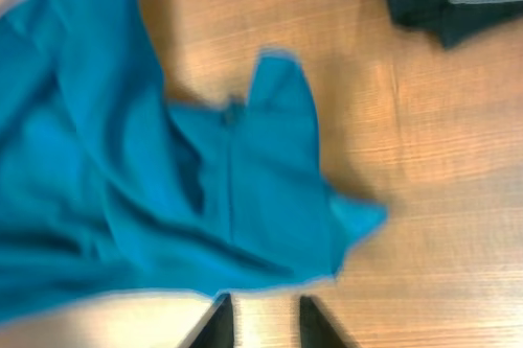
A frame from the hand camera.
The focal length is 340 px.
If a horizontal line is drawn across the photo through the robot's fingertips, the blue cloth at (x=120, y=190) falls above it.
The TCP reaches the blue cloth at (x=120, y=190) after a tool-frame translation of 14.7 cm to the left, 6.8 cm down and 21.8 cm forward.
